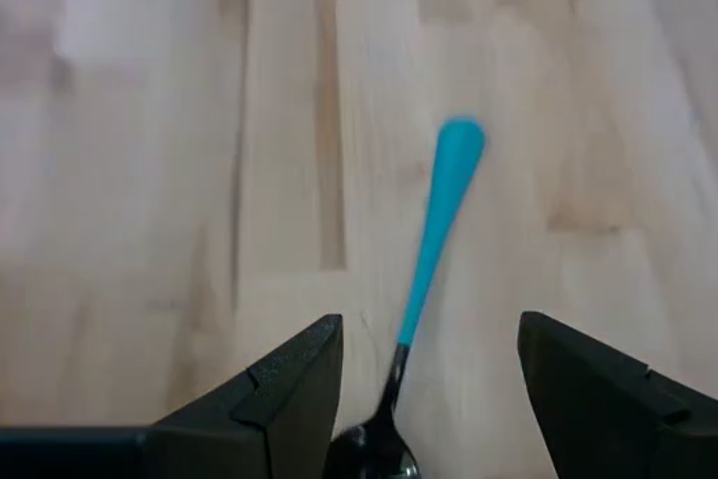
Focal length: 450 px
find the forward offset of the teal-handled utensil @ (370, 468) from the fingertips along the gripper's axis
About 2.4 cm, forward only.

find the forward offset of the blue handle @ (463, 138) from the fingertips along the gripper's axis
About 11.8 cm, forward only.

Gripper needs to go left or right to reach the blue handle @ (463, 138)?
Looks like right.

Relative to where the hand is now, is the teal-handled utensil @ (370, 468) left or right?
My answer: left.

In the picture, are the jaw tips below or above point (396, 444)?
The jaw tips appear above point (396, 444) in the picture.

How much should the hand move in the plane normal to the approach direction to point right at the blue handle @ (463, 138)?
The gripper should go 2.3 cm right and 3.4 cm up.

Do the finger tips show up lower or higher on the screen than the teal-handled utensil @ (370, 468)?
In the photo, the finger tips appear higher than the teal-handled utensil @ (370, 468).

